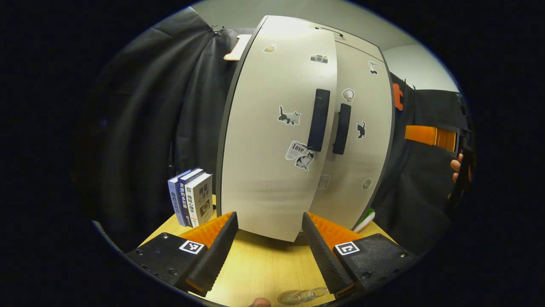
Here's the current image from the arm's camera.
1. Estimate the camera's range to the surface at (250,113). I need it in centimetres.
28.7
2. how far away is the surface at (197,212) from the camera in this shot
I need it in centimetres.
41.1
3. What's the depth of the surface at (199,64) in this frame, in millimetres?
565
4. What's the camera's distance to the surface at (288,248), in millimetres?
435
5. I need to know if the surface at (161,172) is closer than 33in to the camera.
Yep.
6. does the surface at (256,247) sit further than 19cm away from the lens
Yep.
